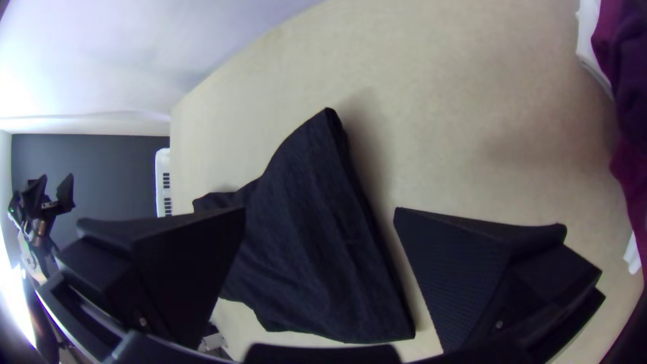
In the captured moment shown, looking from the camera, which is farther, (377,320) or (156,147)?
(156,147)

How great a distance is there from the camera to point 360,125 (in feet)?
0.606

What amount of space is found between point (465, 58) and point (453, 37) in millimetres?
18

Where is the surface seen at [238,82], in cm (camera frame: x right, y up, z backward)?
(-12.7, 10.8, -31.8)

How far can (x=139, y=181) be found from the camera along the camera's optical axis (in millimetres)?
1195

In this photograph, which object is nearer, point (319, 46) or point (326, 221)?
point (326, 221)

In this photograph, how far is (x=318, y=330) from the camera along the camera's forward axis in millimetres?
183

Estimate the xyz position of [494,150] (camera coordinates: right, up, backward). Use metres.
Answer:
(0.108, 0.003, -0.118)

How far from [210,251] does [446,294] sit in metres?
0.083

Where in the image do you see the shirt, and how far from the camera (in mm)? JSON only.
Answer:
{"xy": [310, 235], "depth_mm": 181}

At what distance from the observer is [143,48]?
35.8cm

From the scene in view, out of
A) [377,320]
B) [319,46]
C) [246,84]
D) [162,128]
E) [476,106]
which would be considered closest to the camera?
[476,106]

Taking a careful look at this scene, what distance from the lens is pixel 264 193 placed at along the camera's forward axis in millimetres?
224

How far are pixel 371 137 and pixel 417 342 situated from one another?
188 mm

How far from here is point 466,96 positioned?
12.9 cm

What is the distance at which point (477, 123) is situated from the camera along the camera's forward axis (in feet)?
0.410

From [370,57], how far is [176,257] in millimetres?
185

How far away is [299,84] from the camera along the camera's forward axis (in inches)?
9.10
